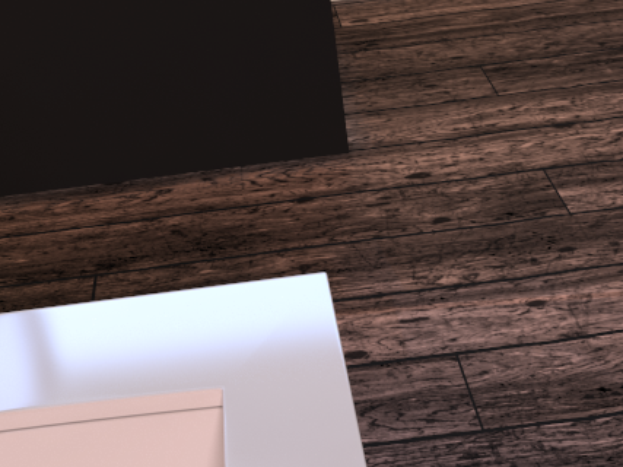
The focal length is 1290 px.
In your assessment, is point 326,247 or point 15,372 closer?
point 15,372

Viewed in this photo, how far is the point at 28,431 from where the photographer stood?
0.91m

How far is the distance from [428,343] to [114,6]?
38.9 inches

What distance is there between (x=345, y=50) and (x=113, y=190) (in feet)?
2.96

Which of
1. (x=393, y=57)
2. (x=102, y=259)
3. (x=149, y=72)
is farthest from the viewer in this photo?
(x=393, y=57)

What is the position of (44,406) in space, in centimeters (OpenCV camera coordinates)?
(-18, 12, 90)

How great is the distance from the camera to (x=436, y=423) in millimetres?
1943

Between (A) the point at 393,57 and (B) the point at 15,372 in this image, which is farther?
(A) the point at 393,57

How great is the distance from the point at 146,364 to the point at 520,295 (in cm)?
138

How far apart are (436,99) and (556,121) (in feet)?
1.03

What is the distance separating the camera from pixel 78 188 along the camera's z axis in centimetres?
280

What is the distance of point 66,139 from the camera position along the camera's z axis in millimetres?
2743

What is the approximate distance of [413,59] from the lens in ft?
10.8

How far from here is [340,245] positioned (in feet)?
8.05

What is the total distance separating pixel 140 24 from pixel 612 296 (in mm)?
1097

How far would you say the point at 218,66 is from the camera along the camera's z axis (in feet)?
8.81

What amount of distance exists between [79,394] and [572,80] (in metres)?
2.33

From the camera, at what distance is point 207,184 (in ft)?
9.03

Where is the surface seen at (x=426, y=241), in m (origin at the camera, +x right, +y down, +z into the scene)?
(0.22, 0.01, 2.43)

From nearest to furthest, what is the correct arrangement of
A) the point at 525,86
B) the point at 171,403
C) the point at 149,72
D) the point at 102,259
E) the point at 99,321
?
1. the point at 171,403
2. the point at 99,321
3. the point at 102,259
4. the point at 149,72
5. the point at 525,86

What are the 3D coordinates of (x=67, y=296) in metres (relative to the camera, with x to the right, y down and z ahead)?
(-0.45, 0.12, 2.39)

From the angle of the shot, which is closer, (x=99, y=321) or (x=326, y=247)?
(x=99, y=321)

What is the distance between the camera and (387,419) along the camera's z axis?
1.96m
